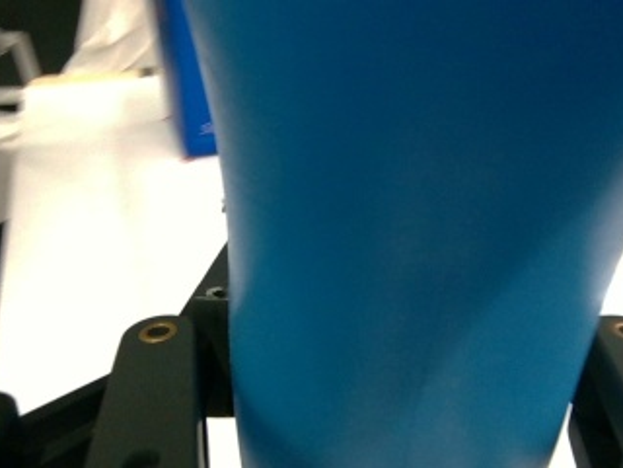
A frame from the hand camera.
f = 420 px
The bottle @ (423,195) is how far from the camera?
1.7 in
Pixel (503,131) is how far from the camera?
1.6 in
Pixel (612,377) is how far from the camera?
2.5 in
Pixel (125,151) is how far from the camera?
16.8 in
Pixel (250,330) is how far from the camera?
2.6 in
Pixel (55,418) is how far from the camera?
2.7 in
